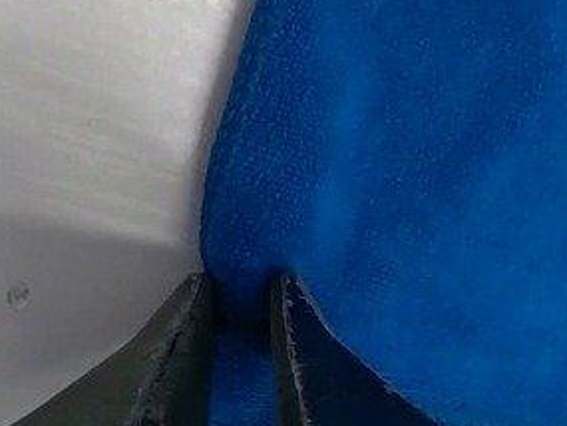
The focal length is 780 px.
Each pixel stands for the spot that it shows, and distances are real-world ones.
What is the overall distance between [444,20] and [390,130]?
24mm

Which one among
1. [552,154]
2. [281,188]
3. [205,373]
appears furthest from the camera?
[552,154]

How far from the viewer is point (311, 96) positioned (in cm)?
14.4

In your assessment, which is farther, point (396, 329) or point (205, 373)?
point (396, 329)

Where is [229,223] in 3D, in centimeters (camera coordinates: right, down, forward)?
(-1.0, 0.2, 14.6)

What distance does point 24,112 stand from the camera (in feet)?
0.420

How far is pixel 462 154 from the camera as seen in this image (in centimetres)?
16.2

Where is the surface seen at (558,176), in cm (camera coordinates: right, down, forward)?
(6.1, -0.8, 17.2)

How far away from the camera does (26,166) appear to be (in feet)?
0.430

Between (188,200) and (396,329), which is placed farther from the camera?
(396,329)

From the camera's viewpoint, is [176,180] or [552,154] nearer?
[176,180]

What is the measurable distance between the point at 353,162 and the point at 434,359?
0.174 ft

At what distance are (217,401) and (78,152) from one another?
0.058 meters

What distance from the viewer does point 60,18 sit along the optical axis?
0.410ft

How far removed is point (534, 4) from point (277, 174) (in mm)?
64

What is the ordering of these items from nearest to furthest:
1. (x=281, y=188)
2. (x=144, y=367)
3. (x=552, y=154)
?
(x=144, y=367)
(x=281, y=188)
(x=552, y=154)

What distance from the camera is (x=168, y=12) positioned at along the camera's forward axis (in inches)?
5.18

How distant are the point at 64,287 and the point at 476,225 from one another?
0.087 meters

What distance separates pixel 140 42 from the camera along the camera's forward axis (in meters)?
0.131

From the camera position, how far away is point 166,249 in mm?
146

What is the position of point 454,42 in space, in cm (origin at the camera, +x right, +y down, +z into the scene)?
(3.4, -3.4, 15.4)

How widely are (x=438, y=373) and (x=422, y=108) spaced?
62mm

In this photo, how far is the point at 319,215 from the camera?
153 mm
